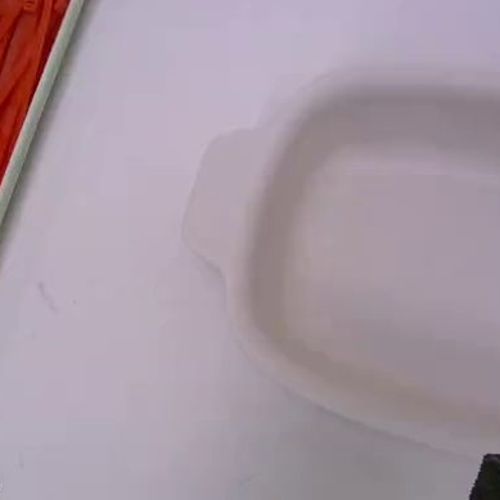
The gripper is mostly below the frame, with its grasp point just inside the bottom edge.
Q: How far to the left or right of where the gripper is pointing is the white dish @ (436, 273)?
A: Right 0.092 m.
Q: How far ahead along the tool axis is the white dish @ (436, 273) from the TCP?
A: About 0.143 m.
